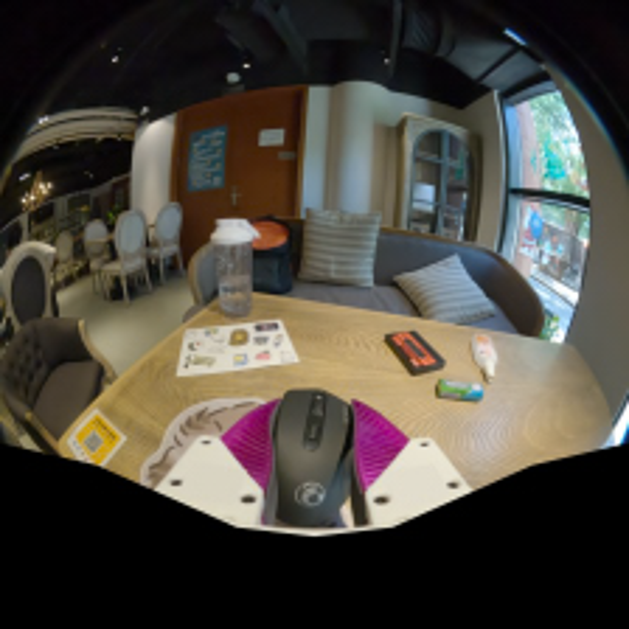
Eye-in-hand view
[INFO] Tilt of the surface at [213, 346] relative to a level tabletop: 1°
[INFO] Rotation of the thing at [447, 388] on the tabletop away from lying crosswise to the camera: 15°
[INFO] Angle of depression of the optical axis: 28°
